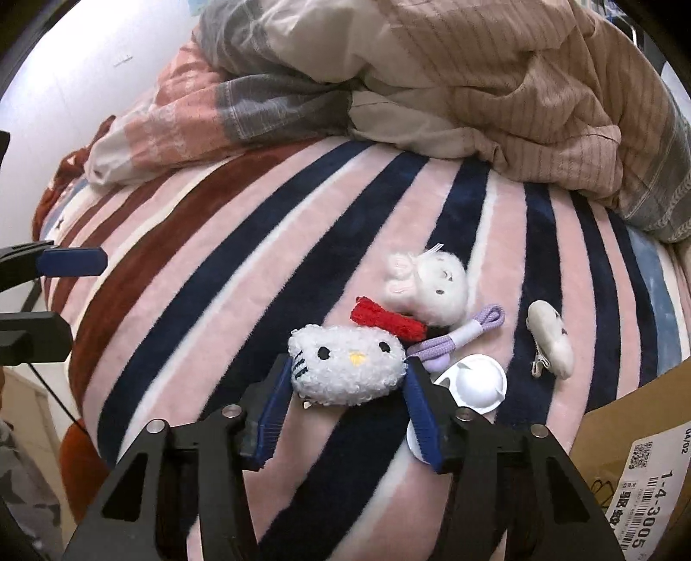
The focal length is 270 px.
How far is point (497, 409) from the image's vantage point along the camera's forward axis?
0.365 ft

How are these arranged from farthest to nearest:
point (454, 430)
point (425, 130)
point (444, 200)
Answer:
point (425, 130)
point (444, 200)
point (454, 430)

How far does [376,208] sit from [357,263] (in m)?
0.06

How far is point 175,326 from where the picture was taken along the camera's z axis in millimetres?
150

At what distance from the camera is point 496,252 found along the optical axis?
0.17 meters

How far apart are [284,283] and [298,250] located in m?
0.03

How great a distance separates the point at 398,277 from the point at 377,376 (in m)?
0.06

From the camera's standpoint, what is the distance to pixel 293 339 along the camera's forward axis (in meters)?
0.12

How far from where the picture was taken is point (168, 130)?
227mm

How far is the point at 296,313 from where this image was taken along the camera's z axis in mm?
152

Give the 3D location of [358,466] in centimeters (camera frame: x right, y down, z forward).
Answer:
(0.6, 8.1, 10.6)

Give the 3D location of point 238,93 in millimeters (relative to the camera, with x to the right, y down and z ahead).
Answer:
(-126, -239, 231)

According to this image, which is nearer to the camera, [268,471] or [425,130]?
[268,471]

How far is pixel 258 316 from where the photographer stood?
152mm

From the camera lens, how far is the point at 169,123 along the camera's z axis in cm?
22.1

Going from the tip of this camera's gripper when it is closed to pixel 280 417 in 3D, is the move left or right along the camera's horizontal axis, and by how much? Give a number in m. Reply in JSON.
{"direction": "left", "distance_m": 0.026}

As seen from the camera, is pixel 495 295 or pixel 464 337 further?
pixel 495 295

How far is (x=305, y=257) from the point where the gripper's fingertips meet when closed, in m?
0.08

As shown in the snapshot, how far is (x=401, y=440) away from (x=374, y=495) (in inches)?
1.20

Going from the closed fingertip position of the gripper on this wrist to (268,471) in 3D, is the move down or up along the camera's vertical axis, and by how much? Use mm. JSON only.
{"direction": "down", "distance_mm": 51}

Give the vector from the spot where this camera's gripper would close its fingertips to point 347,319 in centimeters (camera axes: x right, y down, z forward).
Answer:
(0.1, -2.3, 1.9)

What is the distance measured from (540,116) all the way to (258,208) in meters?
0.28

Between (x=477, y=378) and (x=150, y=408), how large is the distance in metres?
0.19

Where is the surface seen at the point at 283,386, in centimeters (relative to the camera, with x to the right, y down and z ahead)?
(-2.4, 3.6, 9.9)

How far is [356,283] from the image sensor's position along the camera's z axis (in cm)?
16.1

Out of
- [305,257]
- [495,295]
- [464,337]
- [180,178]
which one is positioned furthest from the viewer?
[180,178]

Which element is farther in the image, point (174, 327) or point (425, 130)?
point (425, 130)
